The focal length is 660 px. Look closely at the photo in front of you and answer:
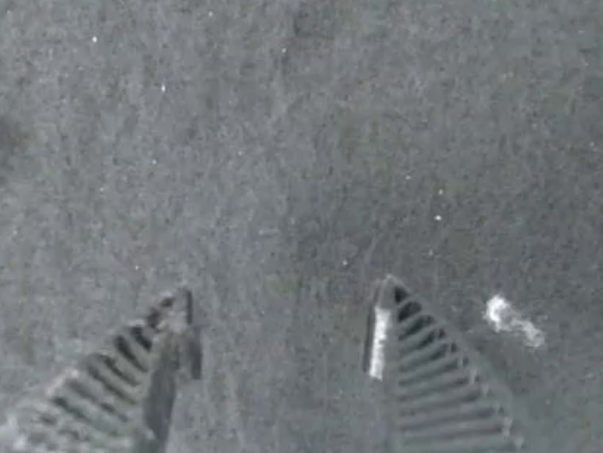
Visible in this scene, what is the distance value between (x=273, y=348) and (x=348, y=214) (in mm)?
35

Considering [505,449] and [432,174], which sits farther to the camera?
[432,174]

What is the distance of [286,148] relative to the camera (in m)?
0.147

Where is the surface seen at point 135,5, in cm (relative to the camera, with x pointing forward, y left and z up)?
(14.5, 3.7, 4.9)

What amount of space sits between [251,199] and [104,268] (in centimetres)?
3.7

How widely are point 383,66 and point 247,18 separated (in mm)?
32

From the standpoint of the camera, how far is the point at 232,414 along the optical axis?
0.494 feet

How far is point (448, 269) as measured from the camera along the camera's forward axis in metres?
0.148

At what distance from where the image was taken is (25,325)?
0.492 feet

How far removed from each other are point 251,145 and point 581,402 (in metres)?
0.091

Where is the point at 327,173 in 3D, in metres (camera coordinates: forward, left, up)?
(0.147, -0.006, 0.012)

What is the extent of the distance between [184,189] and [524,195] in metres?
0.074

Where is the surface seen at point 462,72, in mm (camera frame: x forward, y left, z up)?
(146, -34, 33)

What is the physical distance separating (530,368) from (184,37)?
105mm

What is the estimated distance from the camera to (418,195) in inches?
5.79

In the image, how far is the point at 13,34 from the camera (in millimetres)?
146

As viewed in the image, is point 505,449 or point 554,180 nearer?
point 505,449

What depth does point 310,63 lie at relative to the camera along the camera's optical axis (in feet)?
0.478

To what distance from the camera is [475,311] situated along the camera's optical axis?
0.488ft

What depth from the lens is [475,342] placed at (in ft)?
0.487

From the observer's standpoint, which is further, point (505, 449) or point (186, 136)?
point (186, 136)
